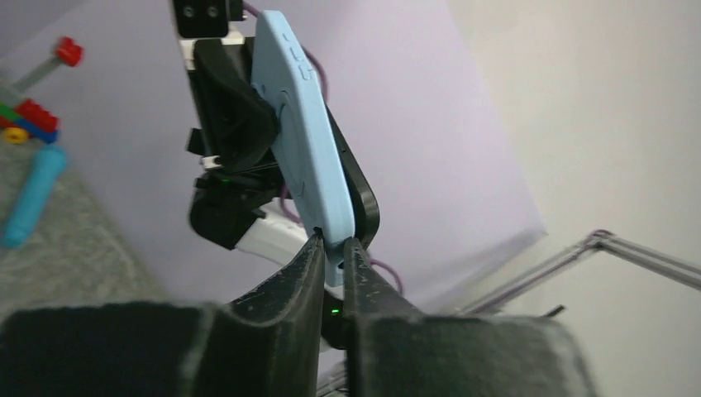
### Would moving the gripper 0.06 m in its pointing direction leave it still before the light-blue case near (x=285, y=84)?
yes

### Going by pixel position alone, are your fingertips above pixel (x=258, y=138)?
No.

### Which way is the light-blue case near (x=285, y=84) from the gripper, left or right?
Going by the photo, left.

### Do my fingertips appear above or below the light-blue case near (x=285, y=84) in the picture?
In the picture, the fingertips are below the light-blue case near (x=285, y=84).

